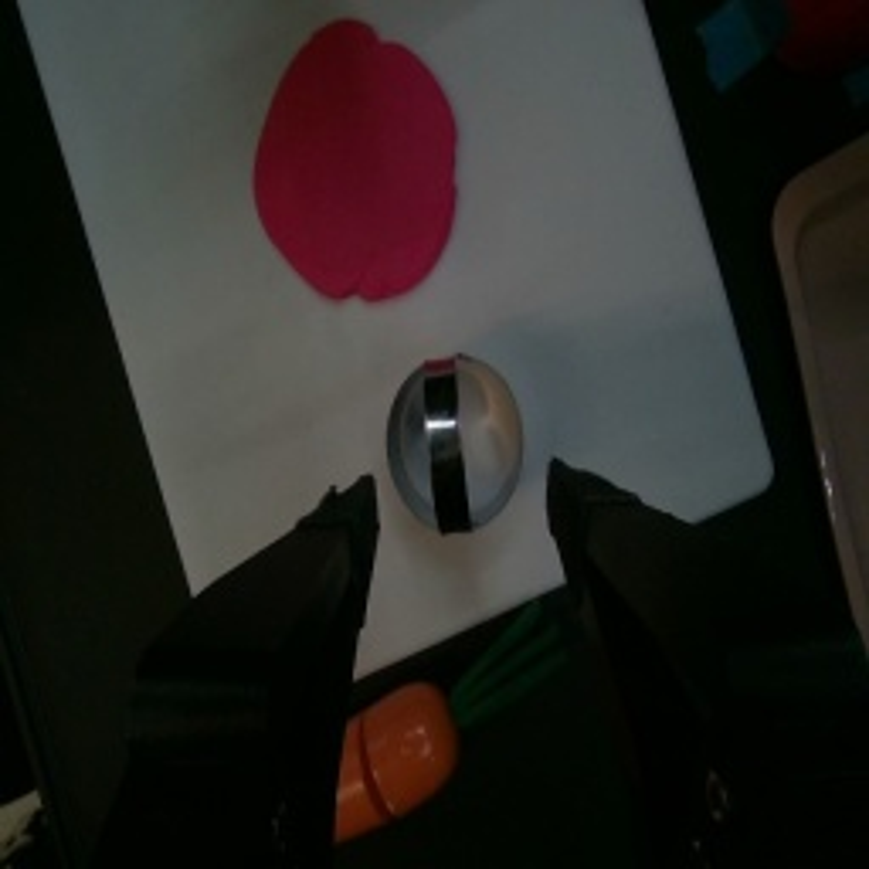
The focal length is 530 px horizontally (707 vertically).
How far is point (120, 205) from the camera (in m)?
0.25
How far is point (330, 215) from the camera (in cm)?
24.2
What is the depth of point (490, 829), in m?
0.25
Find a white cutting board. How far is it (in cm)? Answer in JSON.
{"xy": [578, 263], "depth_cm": 23.4}
